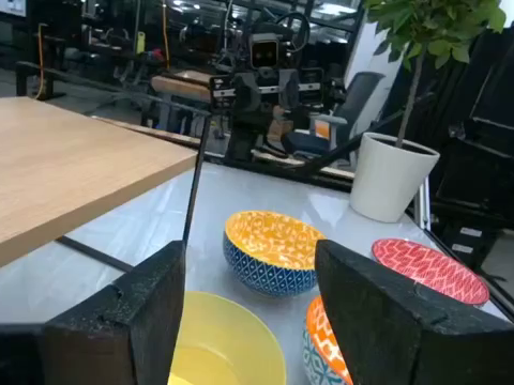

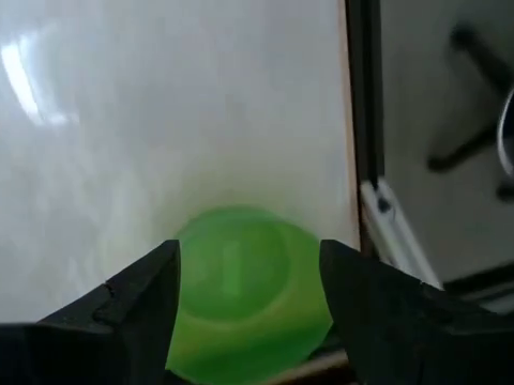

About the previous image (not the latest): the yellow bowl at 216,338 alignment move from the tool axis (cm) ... left: 1.3, down: 15.7
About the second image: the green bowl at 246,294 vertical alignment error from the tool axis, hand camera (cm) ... down: 13.3
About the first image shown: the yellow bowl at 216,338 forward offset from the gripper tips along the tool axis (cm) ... 13.7
